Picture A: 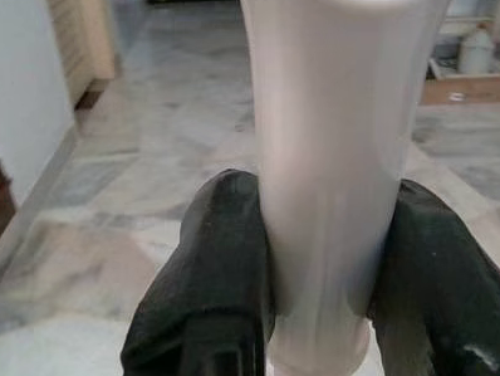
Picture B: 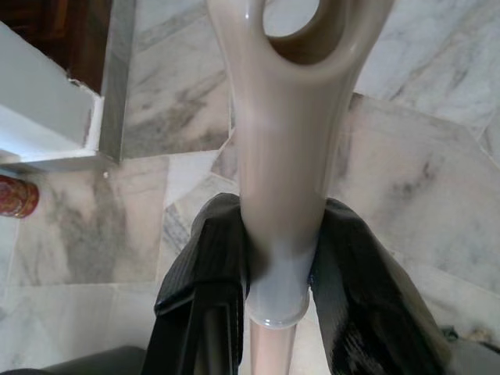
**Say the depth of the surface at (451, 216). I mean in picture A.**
0.084 m

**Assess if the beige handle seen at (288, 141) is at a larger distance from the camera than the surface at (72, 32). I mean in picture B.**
No

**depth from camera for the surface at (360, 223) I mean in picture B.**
0.075 m

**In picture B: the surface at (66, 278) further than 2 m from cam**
No

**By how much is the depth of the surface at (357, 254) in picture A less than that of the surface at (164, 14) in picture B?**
0.868 m

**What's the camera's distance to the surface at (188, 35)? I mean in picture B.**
0.907 m

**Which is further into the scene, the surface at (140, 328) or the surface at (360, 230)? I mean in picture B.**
The surface at (140, 328)

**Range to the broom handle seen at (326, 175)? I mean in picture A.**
0.068 m

